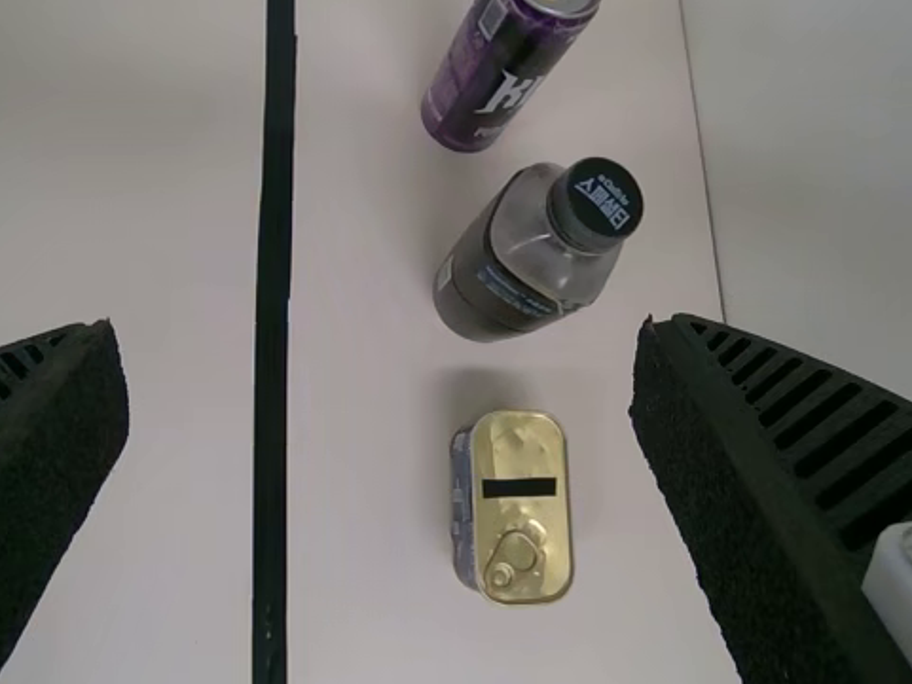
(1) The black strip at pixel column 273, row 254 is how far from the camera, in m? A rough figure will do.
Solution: 0.45 meters, roughly.
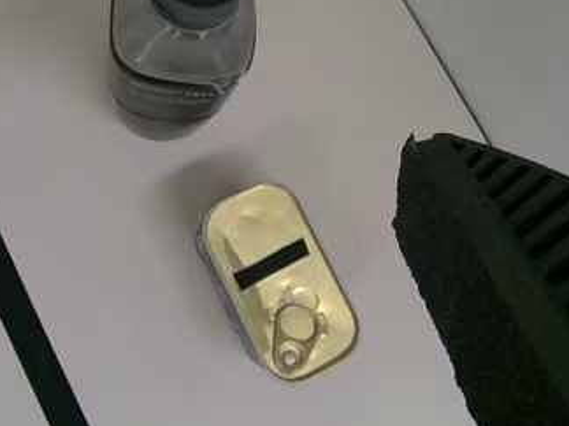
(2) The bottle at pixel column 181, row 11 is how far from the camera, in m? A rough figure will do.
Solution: 0.27 meters, roughly.
